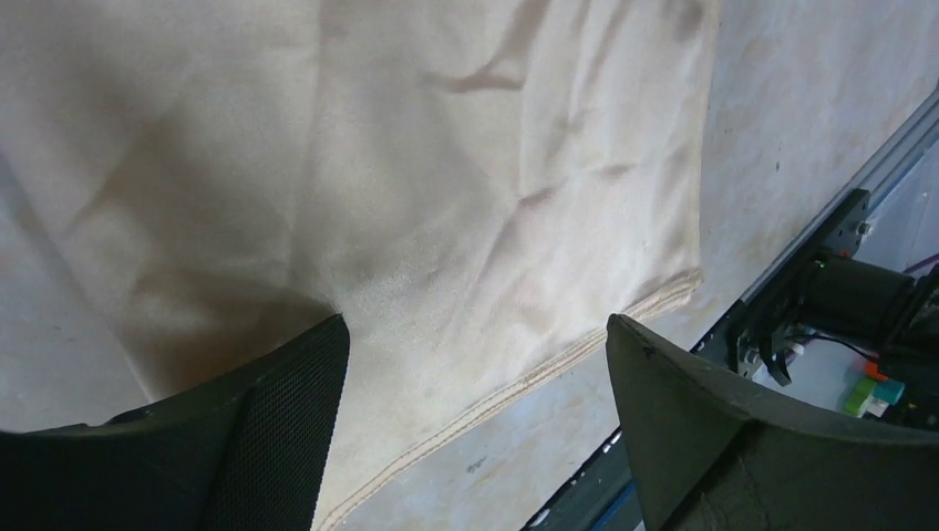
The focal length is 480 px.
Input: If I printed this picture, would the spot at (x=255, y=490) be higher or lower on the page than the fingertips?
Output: In the picture, the spot at (x=255, y=490) appears lower than the fingertips.
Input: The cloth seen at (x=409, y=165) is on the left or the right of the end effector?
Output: From what I can see, left.
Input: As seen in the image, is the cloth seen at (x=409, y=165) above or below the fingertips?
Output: In the image, the cloth seen at (x=409, y=165) is above the fingertips.
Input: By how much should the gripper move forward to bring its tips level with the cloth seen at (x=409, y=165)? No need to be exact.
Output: The cloth seen at (x=409, y=165) is 4 centimeters ahead.
